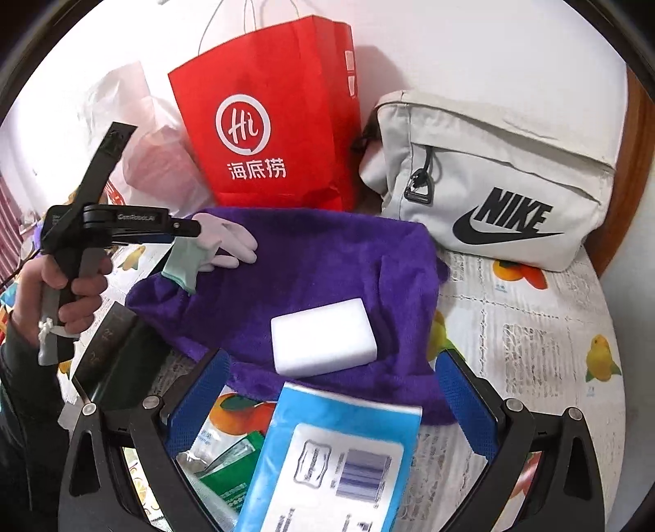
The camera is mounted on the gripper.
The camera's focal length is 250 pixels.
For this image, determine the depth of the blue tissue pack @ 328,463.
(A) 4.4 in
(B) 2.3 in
(A)

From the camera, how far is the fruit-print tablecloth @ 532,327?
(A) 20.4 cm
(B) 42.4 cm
(A)

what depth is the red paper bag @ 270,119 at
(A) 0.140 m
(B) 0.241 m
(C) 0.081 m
(B)

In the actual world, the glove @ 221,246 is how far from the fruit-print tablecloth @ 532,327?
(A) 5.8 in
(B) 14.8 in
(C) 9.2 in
(B)

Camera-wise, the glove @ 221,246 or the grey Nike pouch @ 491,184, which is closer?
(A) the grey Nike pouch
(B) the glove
(A)

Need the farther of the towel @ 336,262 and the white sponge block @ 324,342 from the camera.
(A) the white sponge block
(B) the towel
(B)

